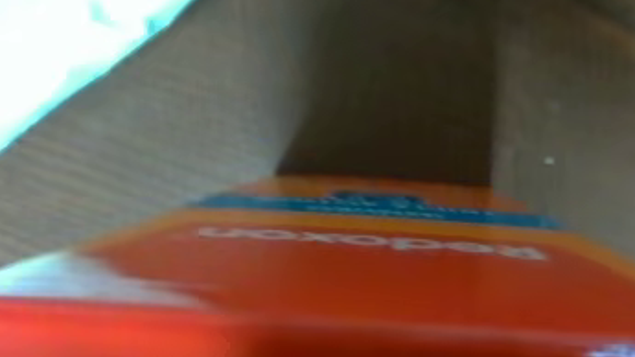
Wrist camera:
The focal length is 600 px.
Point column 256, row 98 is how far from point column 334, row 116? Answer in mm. 25
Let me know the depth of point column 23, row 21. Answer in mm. 155
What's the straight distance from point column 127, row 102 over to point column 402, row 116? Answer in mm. 86
